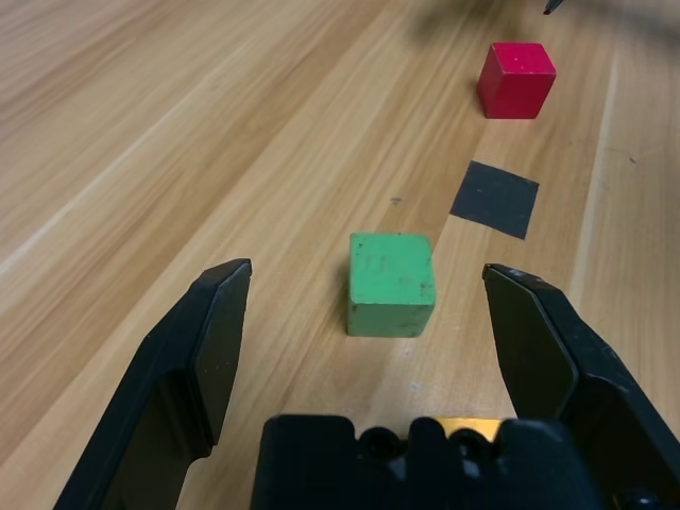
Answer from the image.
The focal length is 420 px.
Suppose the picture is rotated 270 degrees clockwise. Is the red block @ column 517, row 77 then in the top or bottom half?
top

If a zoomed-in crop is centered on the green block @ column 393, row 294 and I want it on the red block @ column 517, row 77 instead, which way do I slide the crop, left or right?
right

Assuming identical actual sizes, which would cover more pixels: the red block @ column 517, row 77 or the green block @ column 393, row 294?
the green block

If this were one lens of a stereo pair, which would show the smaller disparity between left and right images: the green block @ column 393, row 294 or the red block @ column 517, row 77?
the red block

